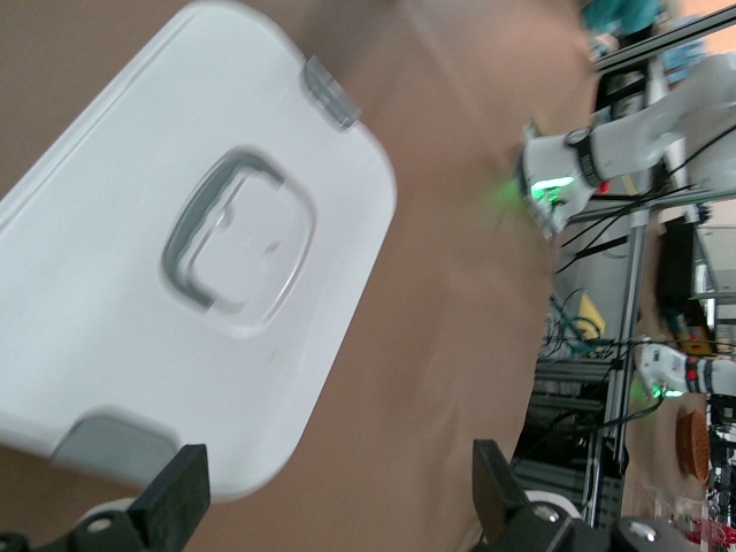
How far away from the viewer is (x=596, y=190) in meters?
1.148

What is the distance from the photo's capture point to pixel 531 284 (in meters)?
0.997

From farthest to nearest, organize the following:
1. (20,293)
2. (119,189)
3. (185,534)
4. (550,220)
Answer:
(550,220)
(119,189)
(20,293)
(185,534)

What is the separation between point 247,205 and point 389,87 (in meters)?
0.457

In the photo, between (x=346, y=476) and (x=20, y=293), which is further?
(x=346, y=476)

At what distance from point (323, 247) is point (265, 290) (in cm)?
6.9

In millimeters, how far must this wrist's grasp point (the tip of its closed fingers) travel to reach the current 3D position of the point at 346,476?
444

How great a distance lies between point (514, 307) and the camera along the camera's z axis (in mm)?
926

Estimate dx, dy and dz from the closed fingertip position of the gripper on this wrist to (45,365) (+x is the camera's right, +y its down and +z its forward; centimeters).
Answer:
(-16.1, -1.8, 6.8)

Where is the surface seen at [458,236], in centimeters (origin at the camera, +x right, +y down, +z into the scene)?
(15.5, -8.0, 79.9)

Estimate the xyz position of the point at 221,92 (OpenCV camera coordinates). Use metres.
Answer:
(-0.111, -0.139, 0.327)

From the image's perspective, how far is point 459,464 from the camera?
737 mm

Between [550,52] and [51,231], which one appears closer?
[51,231]

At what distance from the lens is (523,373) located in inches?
36.43

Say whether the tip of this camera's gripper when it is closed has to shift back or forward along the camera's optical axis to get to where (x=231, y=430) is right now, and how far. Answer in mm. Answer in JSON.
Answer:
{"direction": "forward", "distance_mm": 137}

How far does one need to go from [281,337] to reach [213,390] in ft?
0.207

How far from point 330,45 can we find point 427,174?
0.251 m

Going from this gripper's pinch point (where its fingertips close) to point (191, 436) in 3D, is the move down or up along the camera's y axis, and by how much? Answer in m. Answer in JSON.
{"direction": "down", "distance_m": 0.037}

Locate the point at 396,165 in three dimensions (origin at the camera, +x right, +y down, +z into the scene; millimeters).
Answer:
(38, -180, 692)

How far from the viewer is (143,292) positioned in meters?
0.269

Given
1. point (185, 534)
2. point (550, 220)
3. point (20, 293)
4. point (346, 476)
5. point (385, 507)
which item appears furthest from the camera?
point (550, 220)

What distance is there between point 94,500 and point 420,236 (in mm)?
534

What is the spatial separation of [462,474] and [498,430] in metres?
0.133

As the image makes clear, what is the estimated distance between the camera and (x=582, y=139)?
106.3 centimetres

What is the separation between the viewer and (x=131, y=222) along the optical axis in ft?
0.883

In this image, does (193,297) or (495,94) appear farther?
(495,94)

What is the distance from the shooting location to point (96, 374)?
248 mm
